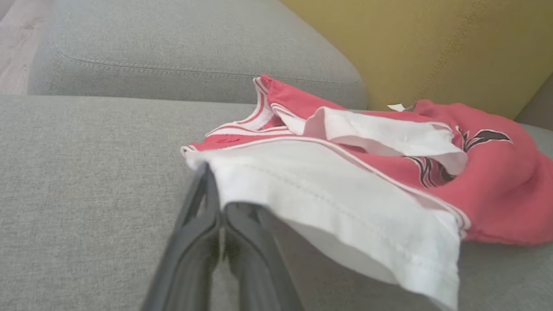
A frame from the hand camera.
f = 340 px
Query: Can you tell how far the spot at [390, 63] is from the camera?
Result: 25.9 inches.
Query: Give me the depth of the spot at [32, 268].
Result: 5.8 inches.
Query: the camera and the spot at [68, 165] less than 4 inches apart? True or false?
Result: False.
